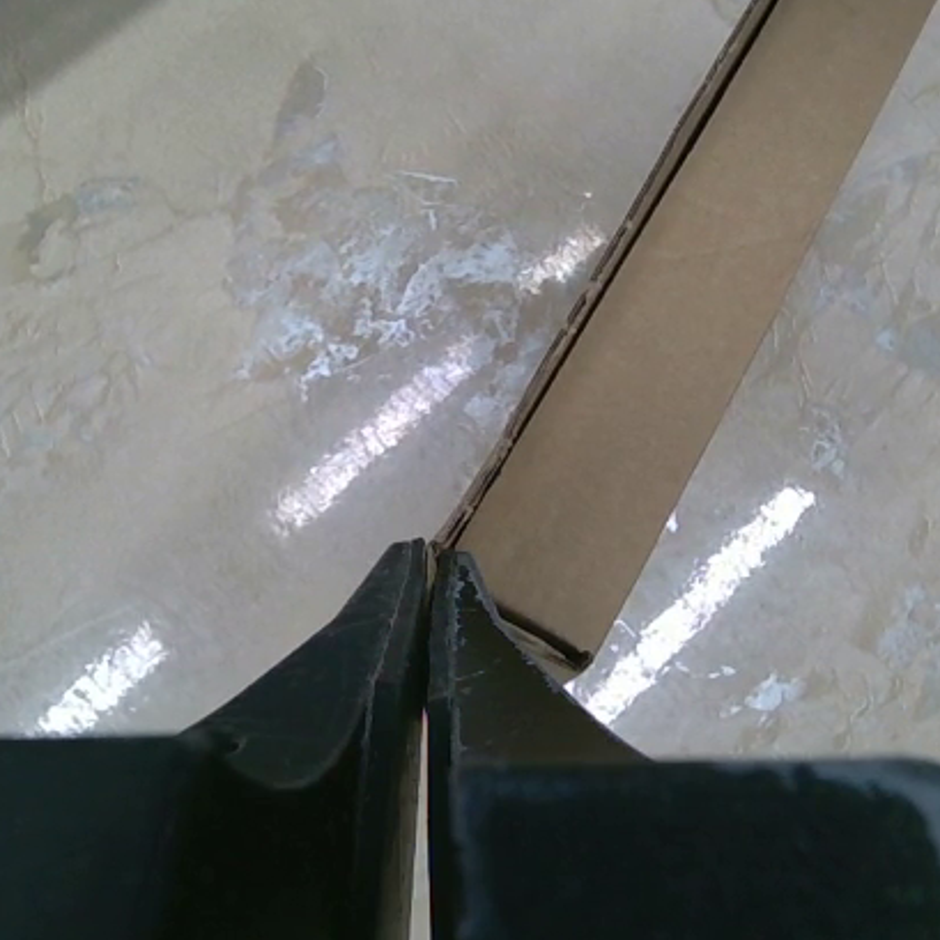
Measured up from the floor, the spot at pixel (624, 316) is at 13.4cm.
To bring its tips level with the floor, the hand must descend 13.9cm.
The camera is 28.9cm above the floor.
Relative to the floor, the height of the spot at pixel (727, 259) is 13.5cm.
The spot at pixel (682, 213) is 13.4cm above the floor.
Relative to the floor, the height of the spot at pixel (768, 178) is 13.4cm.
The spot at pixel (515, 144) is 0.0cm above the floor.
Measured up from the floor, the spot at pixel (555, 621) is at 14.0cm.
